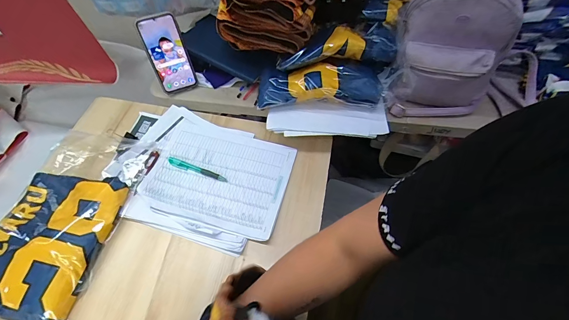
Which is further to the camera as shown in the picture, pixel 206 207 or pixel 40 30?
pixel 40 30

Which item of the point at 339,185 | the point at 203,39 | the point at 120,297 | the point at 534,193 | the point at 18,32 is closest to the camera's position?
the point at 534,193

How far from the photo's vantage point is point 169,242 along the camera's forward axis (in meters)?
0.542

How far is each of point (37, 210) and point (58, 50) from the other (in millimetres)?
831

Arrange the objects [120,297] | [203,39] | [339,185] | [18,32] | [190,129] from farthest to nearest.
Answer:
[18,32] → [339,185] → [203,39] → [190,129] → [120,297]

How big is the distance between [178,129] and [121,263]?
30.4 cm

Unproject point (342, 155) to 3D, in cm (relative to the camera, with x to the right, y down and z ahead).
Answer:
(19.9, -1.5, 100.8)

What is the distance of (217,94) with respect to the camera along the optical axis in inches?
27.07

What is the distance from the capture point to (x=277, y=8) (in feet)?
1.795

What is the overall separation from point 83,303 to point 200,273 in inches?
7.31

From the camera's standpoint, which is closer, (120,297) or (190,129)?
(120,297)

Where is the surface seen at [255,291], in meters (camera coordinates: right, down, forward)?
(-0.035, 0.161, 0.359)

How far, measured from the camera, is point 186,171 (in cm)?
61.7

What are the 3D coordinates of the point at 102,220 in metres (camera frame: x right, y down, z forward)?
(-0.333, 0.110, 0.537)

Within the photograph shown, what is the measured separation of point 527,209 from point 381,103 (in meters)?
0.321

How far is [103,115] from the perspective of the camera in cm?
67.9

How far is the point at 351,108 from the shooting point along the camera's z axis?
0.623m

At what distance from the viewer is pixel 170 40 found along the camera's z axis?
631mm

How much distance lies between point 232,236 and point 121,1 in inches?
24.60

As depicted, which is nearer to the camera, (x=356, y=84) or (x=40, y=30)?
(x=356, y=84)

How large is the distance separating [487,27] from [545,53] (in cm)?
24.4

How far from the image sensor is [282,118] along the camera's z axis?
0.630m

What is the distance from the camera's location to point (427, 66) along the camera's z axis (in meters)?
0.561
